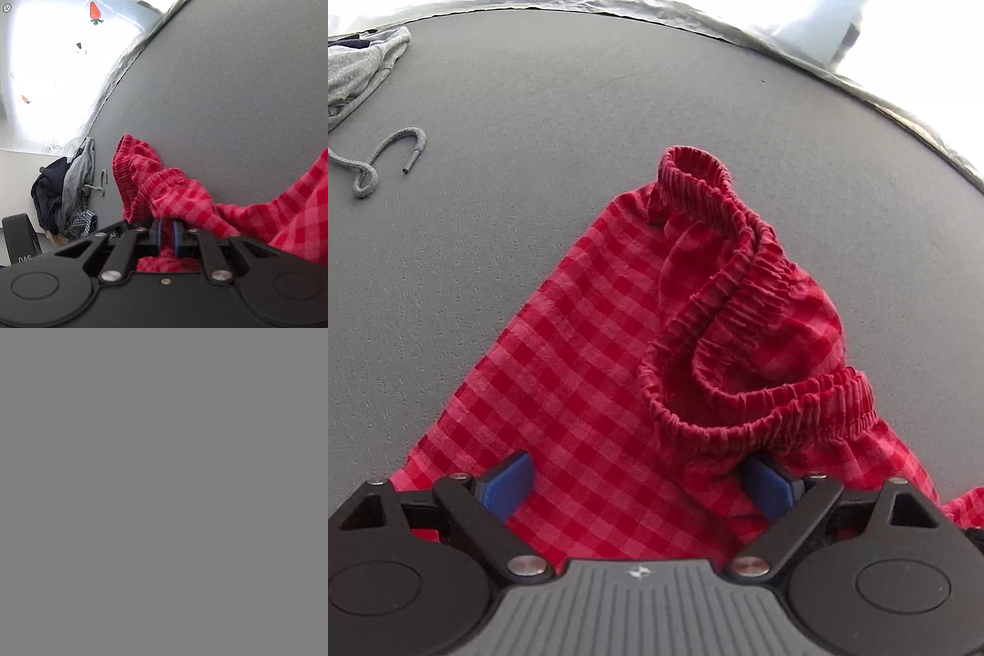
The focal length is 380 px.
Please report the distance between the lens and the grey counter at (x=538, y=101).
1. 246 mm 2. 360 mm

1

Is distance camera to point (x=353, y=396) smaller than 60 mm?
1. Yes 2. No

2

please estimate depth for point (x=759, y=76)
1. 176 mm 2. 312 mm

2

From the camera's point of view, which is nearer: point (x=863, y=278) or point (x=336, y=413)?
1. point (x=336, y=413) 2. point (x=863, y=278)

1

